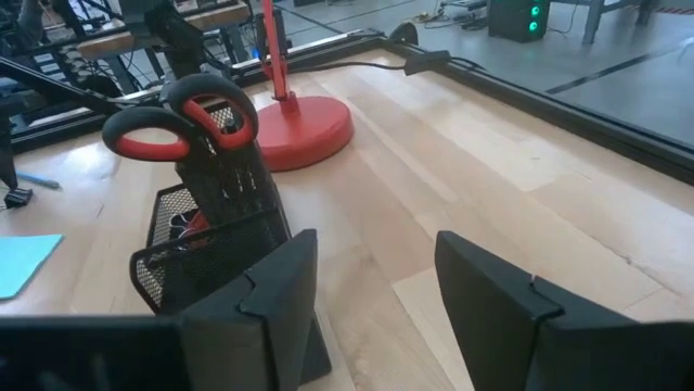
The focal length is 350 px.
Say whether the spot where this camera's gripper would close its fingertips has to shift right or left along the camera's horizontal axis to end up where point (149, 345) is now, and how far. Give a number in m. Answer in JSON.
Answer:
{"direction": "left", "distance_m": 0.030}

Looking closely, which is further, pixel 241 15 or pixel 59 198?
pixel 241 15

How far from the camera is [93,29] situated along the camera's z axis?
67.96 inches

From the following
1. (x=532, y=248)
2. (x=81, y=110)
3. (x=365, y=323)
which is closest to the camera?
(x=365, y=323)

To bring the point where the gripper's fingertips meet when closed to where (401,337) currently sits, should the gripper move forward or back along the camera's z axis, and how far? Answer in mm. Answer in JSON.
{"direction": "forward", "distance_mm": 101}

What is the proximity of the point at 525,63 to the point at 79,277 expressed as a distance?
9.173 feet

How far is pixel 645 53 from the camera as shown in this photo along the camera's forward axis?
2229 mm

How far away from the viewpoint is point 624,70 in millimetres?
2108

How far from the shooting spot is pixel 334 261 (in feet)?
0.881

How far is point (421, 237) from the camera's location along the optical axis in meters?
0.272

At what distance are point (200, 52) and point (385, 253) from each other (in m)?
0.520

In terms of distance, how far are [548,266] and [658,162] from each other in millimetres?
146

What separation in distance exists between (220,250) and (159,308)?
0.057m

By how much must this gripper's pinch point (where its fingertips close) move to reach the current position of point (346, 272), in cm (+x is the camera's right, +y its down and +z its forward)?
(-1.0, 3.8, 15.0)

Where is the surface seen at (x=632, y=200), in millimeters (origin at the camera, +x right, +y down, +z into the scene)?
(216, 5, 263)

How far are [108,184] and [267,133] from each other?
21.9cm

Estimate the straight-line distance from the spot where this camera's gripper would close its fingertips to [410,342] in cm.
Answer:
12.2

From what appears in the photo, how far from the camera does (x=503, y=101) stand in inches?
16.48

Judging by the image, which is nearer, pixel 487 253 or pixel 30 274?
pixel 487 253

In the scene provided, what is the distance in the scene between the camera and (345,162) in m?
0.379

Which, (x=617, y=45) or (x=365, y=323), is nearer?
(x=365, y=323)

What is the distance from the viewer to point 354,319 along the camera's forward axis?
0.742 feet

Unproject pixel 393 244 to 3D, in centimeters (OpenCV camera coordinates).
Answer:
(3.6, 3.9, 27.1)

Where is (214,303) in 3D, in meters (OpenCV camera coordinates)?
(-0.024, 0.020, 0.063)

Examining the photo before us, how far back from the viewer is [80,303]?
28.1 cm

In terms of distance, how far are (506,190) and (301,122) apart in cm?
23.3

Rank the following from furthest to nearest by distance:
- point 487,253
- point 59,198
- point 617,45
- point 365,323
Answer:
point 617,45, point 59,198, point 365,323, point 487,253
